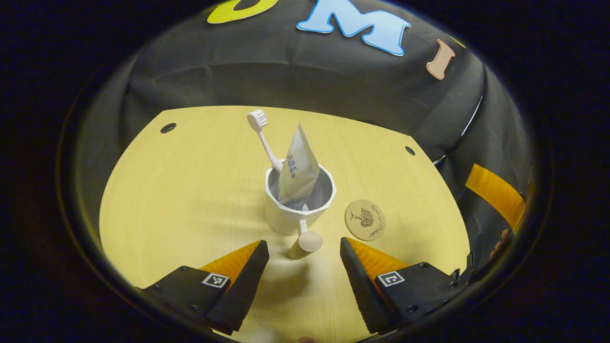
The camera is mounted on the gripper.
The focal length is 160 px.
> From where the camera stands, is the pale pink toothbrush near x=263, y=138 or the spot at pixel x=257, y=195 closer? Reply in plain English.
Going with the pale pink toothbrush near x=263, y=138.
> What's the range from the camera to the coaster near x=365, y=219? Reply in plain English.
Roughly 337 mm from the viewpoint.
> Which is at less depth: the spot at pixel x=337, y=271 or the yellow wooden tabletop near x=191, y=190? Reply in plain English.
The spot at pixel x=337, y=271 is closest.
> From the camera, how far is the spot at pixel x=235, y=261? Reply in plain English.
I'd estimate 97 mm.
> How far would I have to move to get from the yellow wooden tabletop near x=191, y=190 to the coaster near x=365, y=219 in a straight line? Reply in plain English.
Around 431 mm.
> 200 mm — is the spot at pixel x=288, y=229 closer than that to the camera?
No.
